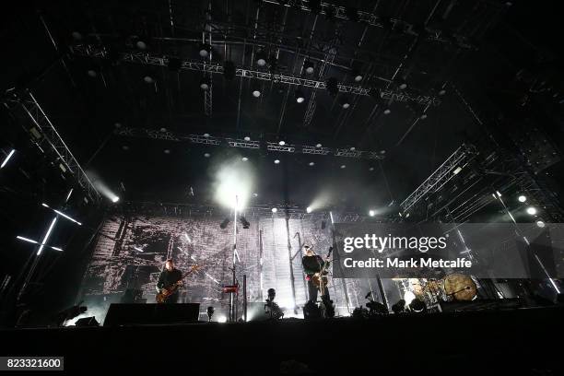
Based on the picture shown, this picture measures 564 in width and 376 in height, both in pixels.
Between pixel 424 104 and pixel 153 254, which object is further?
pixel 153 254

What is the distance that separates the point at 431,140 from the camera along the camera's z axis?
909 cm

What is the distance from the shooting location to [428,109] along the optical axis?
28.2 feet

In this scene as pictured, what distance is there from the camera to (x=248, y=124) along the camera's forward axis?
1002 centimetres

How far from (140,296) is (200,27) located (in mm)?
8582

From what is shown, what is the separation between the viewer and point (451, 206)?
9.55 metres

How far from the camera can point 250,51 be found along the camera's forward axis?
789 centimetres

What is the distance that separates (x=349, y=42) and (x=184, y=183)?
8.61 meters

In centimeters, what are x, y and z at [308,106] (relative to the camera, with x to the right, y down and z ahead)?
(100, -310, 942)

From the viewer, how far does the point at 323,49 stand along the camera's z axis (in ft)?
25.1

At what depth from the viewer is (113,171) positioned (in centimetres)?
1001

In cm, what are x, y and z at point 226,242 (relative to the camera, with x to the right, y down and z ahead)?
(-248, 244, 1101)

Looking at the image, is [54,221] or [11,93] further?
[54,221]

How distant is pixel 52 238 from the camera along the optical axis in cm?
727

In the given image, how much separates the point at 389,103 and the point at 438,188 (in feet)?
11.5

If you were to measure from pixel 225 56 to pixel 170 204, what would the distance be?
257 inches

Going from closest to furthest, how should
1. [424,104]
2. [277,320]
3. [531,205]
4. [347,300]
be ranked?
1. [277,320]
2. [531,205]
3. [424,104]
4. [347,300]

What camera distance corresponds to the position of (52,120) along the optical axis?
7070mm

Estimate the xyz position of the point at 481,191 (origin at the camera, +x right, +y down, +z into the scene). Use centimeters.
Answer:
(681, 11, 846)

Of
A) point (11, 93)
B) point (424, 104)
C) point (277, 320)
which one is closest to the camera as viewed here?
point (277, 320)

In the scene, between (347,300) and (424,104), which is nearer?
(424,104)

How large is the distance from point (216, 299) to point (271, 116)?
7437 mm

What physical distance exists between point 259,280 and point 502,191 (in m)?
9.13
